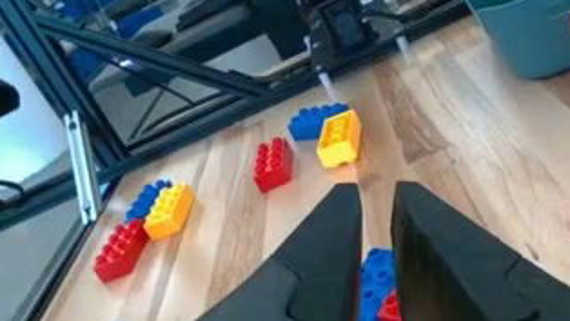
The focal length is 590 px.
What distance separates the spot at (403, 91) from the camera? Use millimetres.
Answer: 608 millimetres
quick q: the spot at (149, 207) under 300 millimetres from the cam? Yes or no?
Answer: No
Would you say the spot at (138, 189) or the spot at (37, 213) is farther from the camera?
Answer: The spot at (37, 213)
